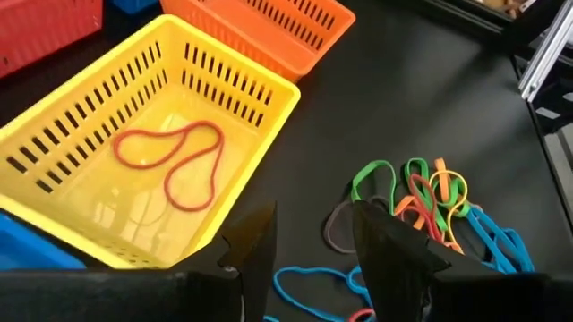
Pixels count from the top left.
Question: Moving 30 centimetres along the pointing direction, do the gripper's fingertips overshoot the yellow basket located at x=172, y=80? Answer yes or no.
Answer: yes

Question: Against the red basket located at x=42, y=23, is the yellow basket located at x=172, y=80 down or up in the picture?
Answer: down

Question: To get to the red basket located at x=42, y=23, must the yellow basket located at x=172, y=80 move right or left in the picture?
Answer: left

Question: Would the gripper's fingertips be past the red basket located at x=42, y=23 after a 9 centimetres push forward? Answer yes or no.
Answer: no

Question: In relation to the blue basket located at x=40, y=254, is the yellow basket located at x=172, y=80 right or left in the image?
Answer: right

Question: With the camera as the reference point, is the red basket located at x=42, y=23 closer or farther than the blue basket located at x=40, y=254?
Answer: farther

